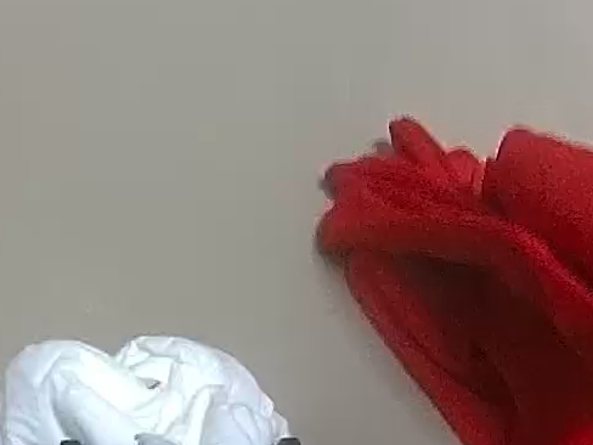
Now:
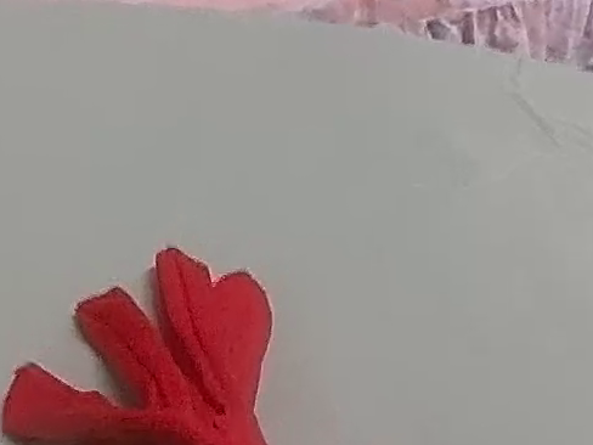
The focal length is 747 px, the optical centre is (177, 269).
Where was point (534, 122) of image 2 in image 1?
out of view
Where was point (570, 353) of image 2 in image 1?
out of view
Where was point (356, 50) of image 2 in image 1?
out of view
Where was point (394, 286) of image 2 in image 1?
hidden
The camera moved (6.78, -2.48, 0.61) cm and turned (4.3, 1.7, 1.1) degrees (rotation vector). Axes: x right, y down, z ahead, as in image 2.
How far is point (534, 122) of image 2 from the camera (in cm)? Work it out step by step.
Same point in image 1: out of view, so can't triangulate
Depth ≈ 35.1 cm
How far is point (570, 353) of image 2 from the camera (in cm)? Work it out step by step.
Same point in image 1: out of view, so can't triangulate
Depth ≈ 22.6 cm
